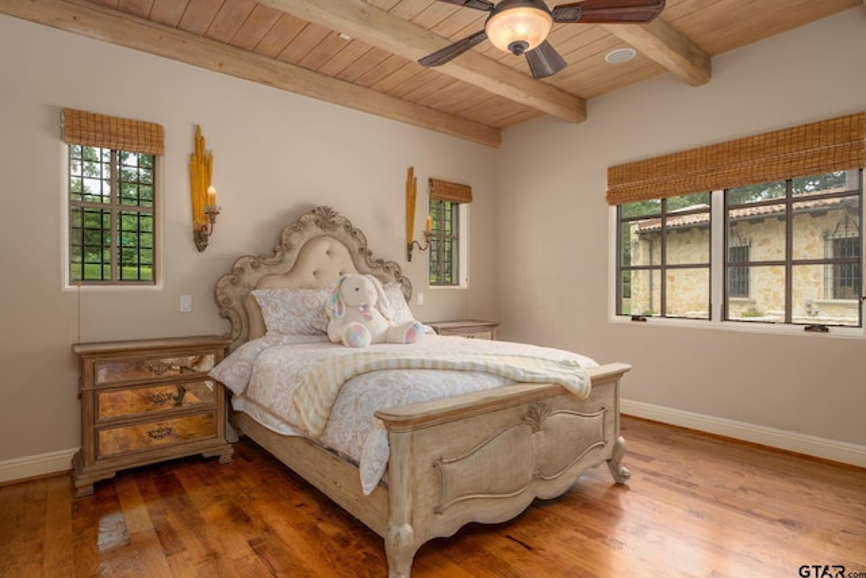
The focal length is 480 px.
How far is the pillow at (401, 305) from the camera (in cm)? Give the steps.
Opposite edges: (388, 282), (404, 322)
Physical size ≈ 34.6 cm
Size in the image = √((404 − 388)² + (322 − 282)²) = 43 px
Distance = focal length × physical size ÷ size in the image = 480 × 34.6 ÷ 43 = 386.2 cm
